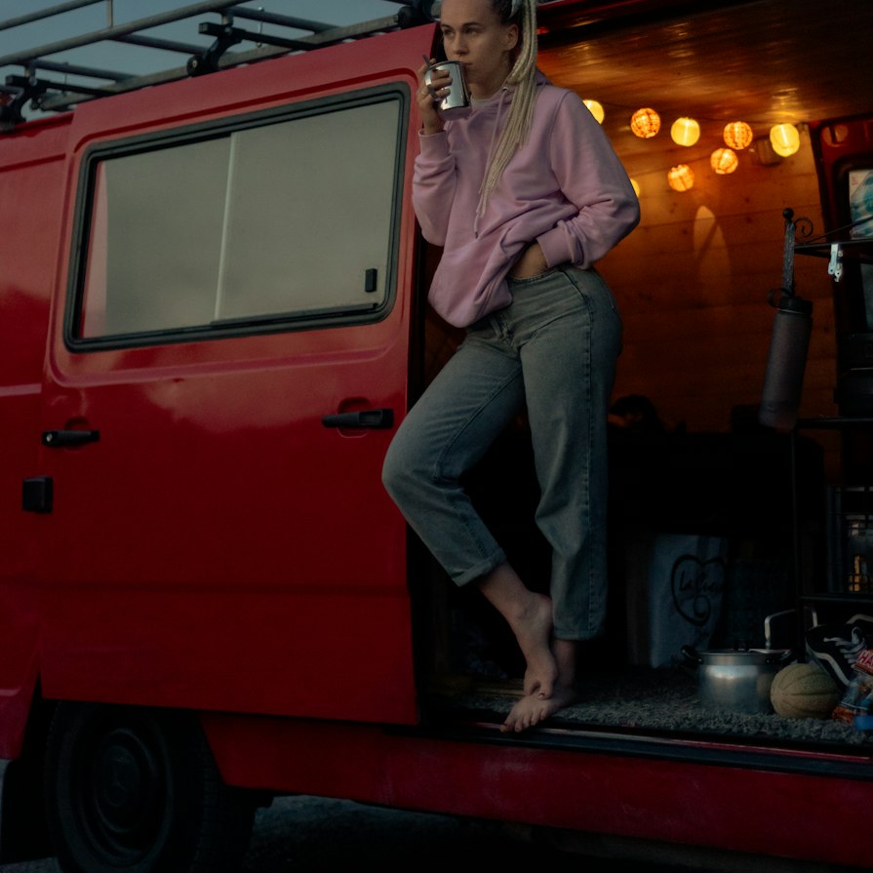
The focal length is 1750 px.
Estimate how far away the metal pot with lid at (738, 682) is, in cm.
446.1
